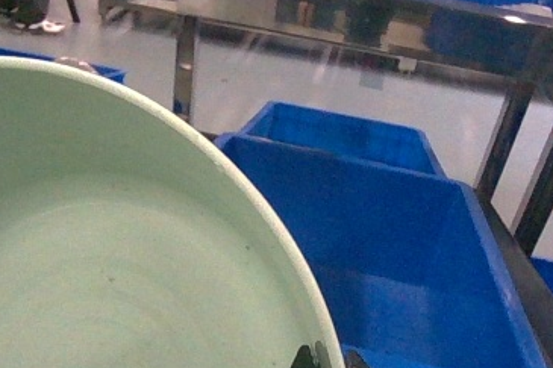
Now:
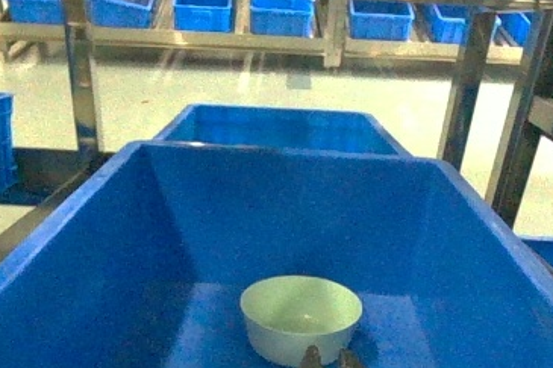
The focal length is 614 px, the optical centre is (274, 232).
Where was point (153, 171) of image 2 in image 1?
[238, 161]
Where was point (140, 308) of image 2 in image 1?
hidden
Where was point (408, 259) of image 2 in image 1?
[428, 259]
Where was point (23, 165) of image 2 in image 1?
hidden
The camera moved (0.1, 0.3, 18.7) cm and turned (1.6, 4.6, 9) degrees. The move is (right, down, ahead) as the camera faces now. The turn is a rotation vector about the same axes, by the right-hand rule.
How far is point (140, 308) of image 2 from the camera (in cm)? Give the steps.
In image 1: hidden, so can't triangulate
Depth by eye ≈ 64.5 cm
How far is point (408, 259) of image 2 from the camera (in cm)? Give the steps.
In image 1: (428, 259)
Lens distortion: small
Without the rotation = (428, 259) rotated by (-1.6, -4.6, -9) degrees = (380, 255)
Parallax in x = 380 - 408 = -28 px
Pixels from centre = 380 - 274 = 106 px
Depth = (focal length · move right - pixels from centre · move ahead) / parallax = (614 · 0.1 - 106 · 18.7) / (-28) = (61.4 - 1982.2) / (-28) = -1920.8 / (-28) = 68.6 cm
